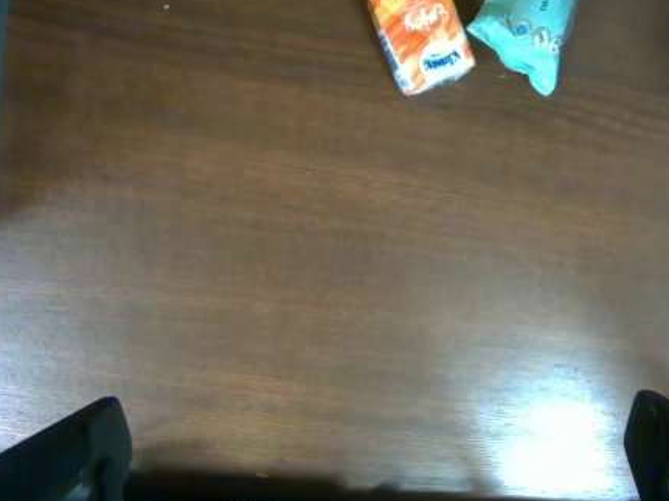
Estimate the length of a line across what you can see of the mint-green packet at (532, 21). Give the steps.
Actual span ≈ 6.1 cm
Edges: (482, 8), (568, 31)
Span in pixels = √((568 − 482)² + (31 − 8)²) = 89 px
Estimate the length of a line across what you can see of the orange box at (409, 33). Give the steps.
Actual span ≈ 5.4 cm
Edges: (383, 43), (457, 16)
Span in pixels = √((457 − 383)² + (43 − 16)²) = 79 px
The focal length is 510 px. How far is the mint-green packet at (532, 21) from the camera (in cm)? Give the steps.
Depth = focal length × actual span ÷ span in pixels = 510 × 6.1 ÷ 89 = 35.0 cm
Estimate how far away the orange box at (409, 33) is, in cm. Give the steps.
Depth = focal length × actual span ÷ span in pixels = 510 × 5.4 ÷ 79 = 34.9 cm
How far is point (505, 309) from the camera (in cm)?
40.9
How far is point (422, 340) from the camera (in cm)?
40.2
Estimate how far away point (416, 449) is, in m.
0.41
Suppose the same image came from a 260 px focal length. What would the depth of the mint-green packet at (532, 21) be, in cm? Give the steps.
Depth = focal length × actual span ÷ span in pixels = 260 × 6.1 ÷ 89 = 17.8 cm
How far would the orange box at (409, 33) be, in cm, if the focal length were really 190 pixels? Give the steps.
Depth = focal length × actual span ÷ span in pixels = 190 × 5.4 ÷ 79 = 13.0 cm
